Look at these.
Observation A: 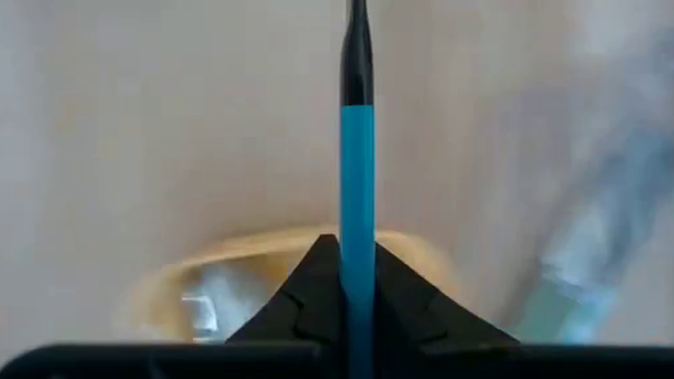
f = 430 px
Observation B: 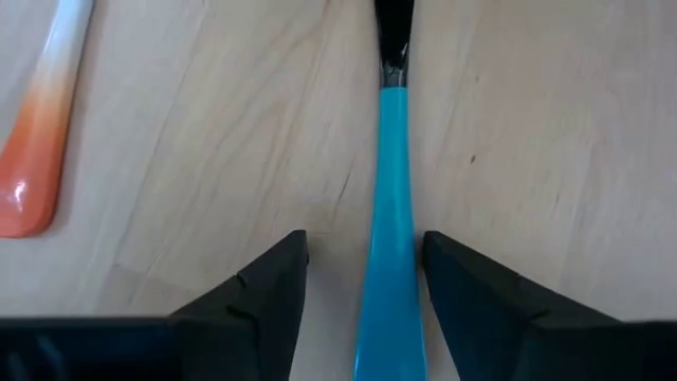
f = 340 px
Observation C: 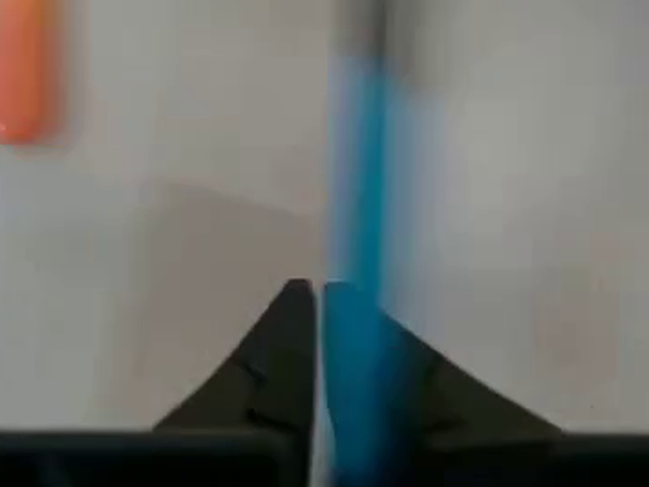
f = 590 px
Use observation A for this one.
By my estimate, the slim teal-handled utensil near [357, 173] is seventy-four millimetres from the camera.
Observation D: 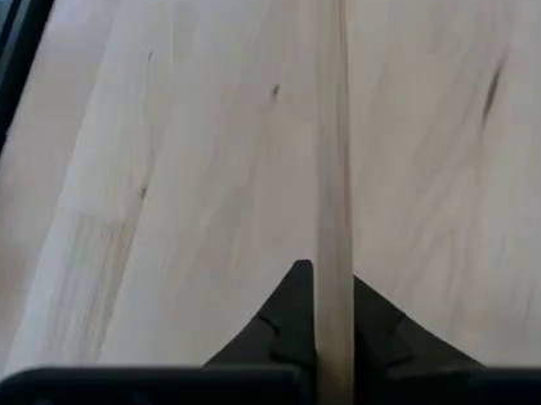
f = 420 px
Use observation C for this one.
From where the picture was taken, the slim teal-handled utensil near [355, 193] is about one hundred twenty-seven millimetres away.
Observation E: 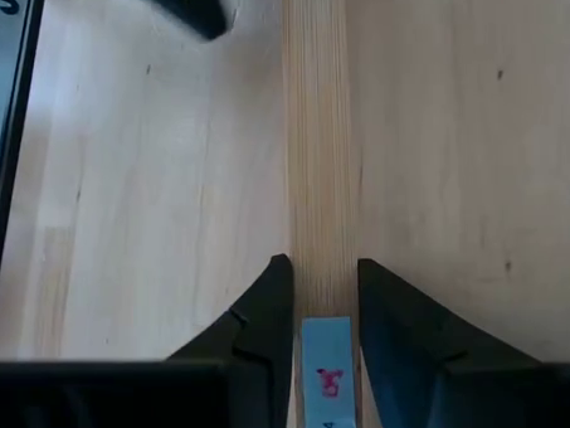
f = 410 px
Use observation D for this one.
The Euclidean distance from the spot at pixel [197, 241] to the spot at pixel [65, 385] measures one hundred forty-five millimetres.
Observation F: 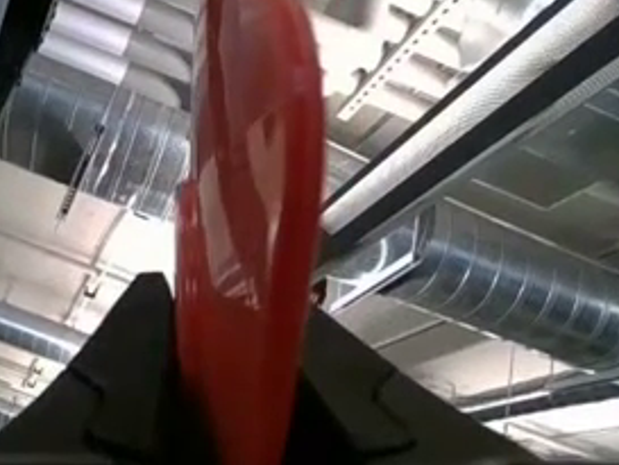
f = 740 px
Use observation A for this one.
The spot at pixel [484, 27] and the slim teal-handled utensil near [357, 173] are two hundred thirty-three millimetres apart.
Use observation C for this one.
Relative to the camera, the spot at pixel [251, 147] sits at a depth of one hundred twenty-eight millimetres.
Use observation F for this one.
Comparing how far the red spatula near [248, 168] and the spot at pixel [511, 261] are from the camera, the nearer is the red spatula near [248, 168].
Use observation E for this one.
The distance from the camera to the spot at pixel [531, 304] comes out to seventy-five millimetres.
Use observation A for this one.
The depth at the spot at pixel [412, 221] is two hundred seventy-six millimetres.
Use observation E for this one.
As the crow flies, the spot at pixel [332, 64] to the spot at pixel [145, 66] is ninety-seven millimetres.
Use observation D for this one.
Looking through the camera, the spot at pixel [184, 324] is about one hundred seventy-three millimetres away.
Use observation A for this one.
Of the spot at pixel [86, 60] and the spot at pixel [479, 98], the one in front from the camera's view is the spot at pixel [86, 60].
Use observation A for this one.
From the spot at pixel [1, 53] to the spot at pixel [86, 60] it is forty-five millimetres.
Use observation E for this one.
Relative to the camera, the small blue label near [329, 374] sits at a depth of ninety millimetres.
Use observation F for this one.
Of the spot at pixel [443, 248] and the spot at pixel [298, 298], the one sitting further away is the spot at pixel [443, 248].
